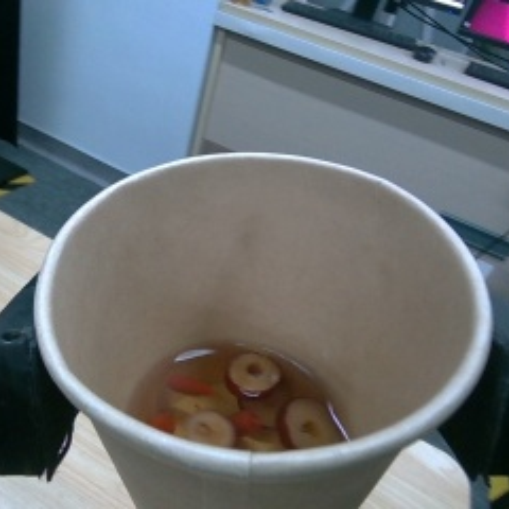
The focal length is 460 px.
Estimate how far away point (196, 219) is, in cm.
11.5
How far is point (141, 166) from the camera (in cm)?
170.7
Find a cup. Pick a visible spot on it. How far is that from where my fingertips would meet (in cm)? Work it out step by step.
Where the fingertips would meet: at (240, 281), depth ≈ 11.2 cm
Cup: at (259, 249), depth ≈ 12.5 cm
Ahead = object depth − fingertip depth = 12.5 − 11.2 = 1.3 cm
Right of the fingertips ≈ 0.6 cm
Down from the fingertips ≈ -0.8 cm
Straight-line distance = √(ahead² + right² + down²) = √(1.3² + 0.6² + (-0.8)²) = 1.6 cm
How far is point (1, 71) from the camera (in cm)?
148.4
